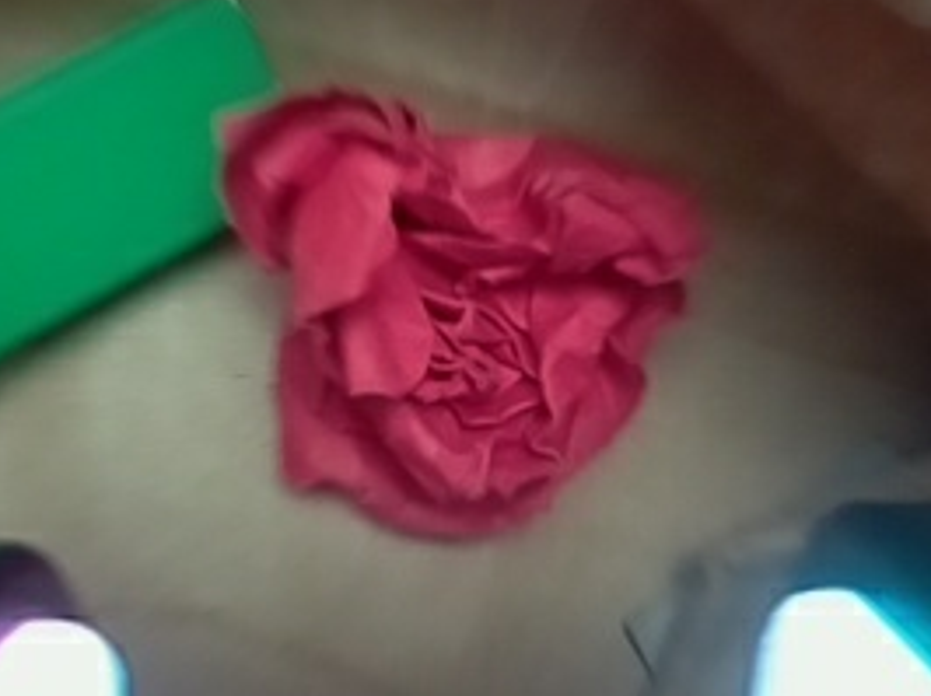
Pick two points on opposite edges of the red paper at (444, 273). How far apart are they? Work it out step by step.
True span ~ 5.3 cm
Edge pixels: (388, 522), (476, 137)
Span in pixels = sqrt((476 - 388)**2 + (522 - 137)**2) = 395 px
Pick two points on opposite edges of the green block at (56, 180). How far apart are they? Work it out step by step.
True span ~ 3.0 cm
Edge pixels: (9, 91), (116, 292)
Span in pixels = sqrt((116 - 9)**2 + (292 - 91)**2) = 228 px
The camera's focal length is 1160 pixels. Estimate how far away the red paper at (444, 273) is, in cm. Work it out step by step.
Depth = focal length * true span / span in pixels = 1160 * 5.3 / 395 = 15.6 cm
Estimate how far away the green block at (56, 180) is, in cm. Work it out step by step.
Depth = focal length * true span / span in pixels = 1160 * 3.0 / 228 = 15.3 cm
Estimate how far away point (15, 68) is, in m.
0.164
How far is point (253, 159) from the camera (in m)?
0.153
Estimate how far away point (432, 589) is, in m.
0.154
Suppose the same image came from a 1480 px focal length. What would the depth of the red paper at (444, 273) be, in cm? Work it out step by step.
Depth = focal length * true span / span in pixels = 1480 * 5.3 / 395 = 19.9 cm
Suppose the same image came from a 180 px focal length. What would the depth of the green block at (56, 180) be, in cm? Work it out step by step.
Depth = focal length * true span / span in pixels = 180 * 3.0 / 228 = 2.4 cm
